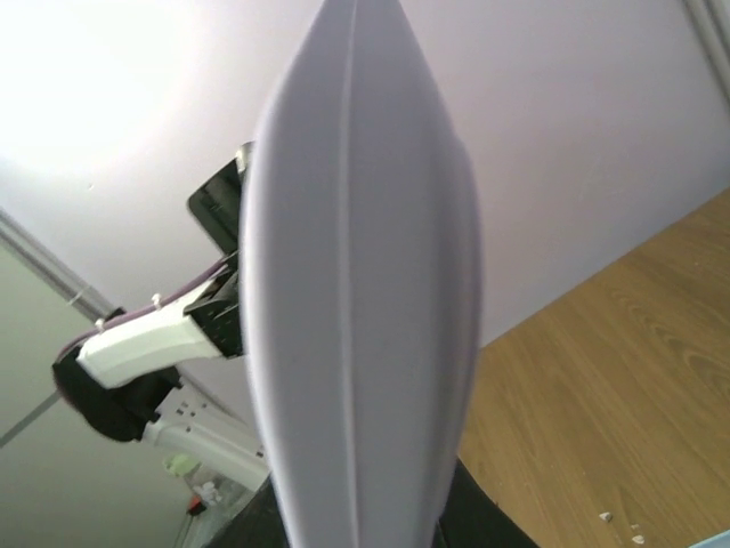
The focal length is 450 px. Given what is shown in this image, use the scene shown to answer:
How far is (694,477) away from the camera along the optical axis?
15.92 inches

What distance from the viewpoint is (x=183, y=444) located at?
501mm

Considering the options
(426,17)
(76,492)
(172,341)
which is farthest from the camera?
(76,492)

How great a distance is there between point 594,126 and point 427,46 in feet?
0.930

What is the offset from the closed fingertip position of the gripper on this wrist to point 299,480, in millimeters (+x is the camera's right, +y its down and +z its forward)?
(-9, -7, -39)

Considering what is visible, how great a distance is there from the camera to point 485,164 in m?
0.696

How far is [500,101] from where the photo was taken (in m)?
0.659

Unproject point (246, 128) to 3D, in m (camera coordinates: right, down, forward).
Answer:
(-0.181, -0.222, 0.671)

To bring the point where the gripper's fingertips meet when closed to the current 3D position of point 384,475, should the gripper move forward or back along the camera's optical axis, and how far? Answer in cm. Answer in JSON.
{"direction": "back", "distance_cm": 4.0}

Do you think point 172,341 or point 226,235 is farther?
point 172,341

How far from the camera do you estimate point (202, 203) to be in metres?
0.314

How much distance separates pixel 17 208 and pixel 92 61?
27.8 cm

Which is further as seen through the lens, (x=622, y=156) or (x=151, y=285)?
(x=151, y=285)

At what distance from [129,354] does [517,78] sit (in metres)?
0.618

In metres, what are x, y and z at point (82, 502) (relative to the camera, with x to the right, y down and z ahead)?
(-0.652, 0.521, 1.013)

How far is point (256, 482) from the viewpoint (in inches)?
19.94

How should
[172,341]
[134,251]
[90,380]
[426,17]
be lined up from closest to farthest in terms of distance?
[172,341]
[90,380]
[426,17]
[134,251]

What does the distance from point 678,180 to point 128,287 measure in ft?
3.062

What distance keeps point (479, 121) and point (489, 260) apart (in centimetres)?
22.8

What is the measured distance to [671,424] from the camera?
0.454 metres

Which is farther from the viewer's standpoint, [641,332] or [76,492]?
[76,492]

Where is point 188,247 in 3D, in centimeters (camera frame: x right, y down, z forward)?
(-29.8, -4.8, 74.6)

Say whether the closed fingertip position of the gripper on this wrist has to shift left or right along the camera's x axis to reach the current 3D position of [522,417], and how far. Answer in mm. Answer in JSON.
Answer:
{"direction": "right", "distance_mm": 206}

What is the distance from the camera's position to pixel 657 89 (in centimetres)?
65.4

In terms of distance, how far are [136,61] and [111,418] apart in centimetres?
49.1

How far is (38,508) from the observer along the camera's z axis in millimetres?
1016

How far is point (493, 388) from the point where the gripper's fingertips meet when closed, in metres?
0.617
